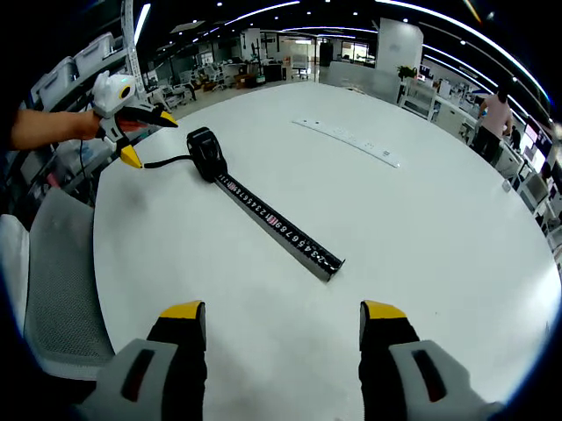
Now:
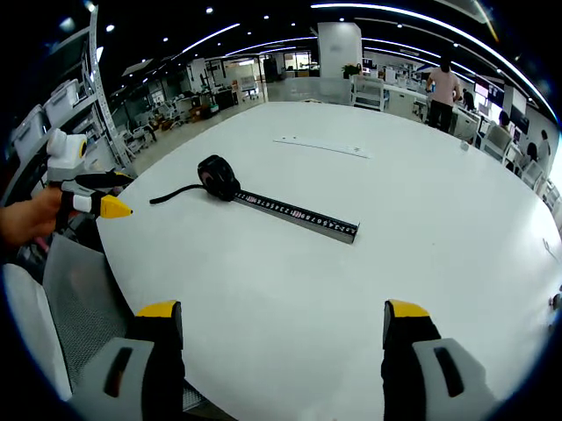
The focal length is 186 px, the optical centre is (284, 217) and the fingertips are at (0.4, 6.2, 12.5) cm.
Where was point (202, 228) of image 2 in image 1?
[174, 208]
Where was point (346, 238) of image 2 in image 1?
[322, 274]
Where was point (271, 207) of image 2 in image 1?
[248, 202]
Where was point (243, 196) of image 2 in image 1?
[225, 181]
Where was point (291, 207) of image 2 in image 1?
[269, 209]
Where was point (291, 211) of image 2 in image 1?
[267, 215]
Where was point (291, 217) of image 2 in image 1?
[264, 222]
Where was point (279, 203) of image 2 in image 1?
[257, 199]
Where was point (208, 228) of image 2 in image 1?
[179, 209]
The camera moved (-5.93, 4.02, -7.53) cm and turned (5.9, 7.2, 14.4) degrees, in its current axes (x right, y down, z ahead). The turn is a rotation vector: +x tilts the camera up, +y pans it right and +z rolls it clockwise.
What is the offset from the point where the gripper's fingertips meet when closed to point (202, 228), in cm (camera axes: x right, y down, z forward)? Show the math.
In image 1: (174, 208)
Lens distortion: too large to triangulate
Depth ≈ 32.0 cm
Right of the camera ≈ -15.1 cm
Down from the camera ≈ 2.1 cm
Offset = (right, down, depth) - fingertips = (-15.1, 2.1, 32.0) - (0.4, 6.2, 12.5) = (-15.5, -4.1, 19.5) cm
Between the fingers? no
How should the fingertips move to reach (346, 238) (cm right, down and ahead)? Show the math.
In image 1: (322, 274)
Lens distortion: small
With the camera's turn undone = (322, 274) rotated by (-5.9, -7.2, -14.4) degrees = (315, 285)
Disparity in y = 285 - 238 = 47 px
Pixels from centre = 285 - 217 = 68 px
Depth = (focal length · move down - pixels from centre · move ahead) / disparity = (186 · 4.02 - 68 · (-7.53)) / 47 = (747.72 - (-512.04)) / 47 = 1259.76 / 47 = 26.8 cm
Right of the camera ≈ 9.4 cm
Down from the camera ≈ 3.3 cm
Offset = (right, down, depth) - fingertips = (9.4, 3.3, 26.8) - (0.4, 6.2, 12.5) = (9.0, -2.9, 14.3) cm
Between the fingers? no
